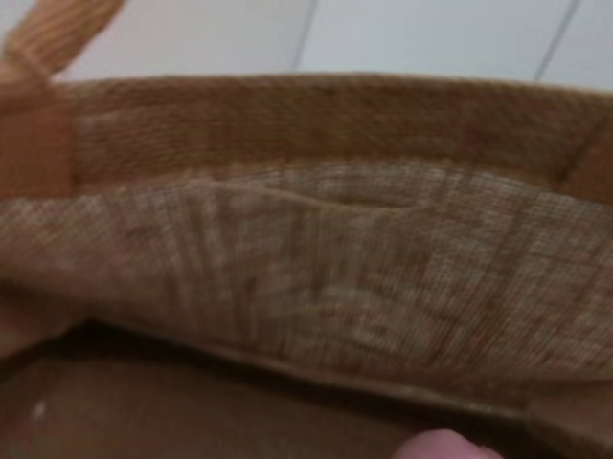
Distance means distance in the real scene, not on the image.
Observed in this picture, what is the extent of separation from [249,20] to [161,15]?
2.70 inches

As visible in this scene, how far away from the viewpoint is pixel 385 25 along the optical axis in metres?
0.463

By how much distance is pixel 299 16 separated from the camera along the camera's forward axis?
469mm

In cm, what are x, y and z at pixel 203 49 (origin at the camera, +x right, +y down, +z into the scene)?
(-8.9, -14.9, 47.6)

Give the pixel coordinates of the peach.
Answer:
[445, 446]

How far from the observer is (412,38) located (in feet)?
1.522

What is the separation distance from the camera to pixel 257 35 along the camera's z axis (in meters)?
0.477

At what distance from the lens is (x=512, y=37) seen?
17.82 inches

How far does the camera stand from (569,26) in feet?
1.451

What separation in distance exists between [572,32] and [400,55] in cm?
12.8

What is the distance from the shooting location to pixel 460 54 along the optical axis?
18.19 inches

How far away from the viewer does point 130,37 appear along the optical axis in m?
0.450

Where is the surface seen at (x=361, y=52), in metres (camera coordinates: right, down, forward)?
(0.039, -0.145, 0.473)

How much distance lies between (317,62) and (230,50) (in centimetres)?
7.2

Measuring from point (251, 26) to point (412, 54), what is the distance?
13.2cm
